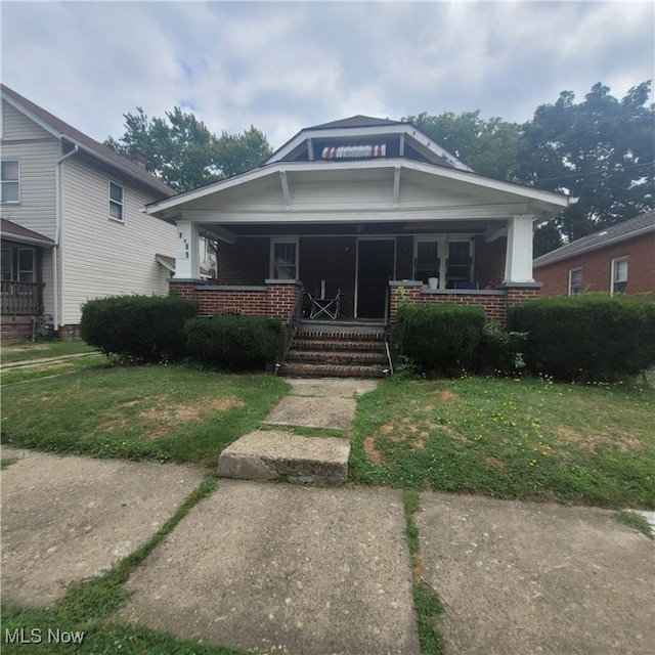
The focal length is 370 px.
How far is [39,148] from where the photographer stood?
11.4 m

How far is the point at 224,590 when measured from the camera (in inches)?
71.5

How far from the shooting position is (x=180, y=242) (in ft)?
26.2

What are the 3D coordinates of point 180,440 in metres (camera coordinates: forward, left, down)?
(3.47, 1.38, 1.06)

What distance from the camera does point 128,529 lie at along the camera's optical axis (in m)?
2.28

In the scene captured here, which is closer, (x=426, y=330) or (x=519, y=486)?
(x=519, y=486)

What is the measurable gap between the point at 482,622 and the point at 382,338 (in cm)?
552

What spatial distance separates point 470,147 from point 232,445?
103ft

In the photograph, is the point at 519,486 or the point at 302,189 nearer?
the point at 519,486

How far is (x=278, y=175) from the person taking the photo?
7492 millimetres

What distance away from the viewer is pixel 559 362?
5500 millimetres

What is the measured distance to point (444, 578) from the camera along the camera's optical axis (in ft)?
6.25

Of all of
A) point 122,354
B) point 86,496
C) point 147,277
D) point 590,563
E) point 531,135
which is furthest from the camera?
point 531,135

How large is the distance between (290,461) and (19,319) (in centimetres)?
1184

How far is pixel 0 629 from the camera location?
61.7 inches

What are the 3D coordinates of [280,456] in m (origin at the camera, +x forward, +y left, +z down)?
(2.96, 0.37, 1.04)

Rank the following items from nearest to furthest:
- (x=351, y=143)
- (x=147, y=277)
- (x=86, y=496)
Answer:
(x=86, y=496), (x=351, y=143), (x=147, y=277)

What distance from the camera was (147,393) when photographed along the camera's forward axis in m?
4.65

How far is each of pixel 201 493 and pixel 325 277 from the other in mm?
7962

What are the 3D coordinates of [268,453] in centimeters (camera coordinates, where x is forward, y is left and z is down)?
(301, 48, 103)

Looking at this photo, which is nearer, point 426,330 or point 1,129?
point 426,330

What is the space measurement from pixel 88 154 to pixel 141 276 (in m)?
4.88

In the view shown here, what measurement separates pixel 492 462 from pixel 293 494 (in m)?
1.66
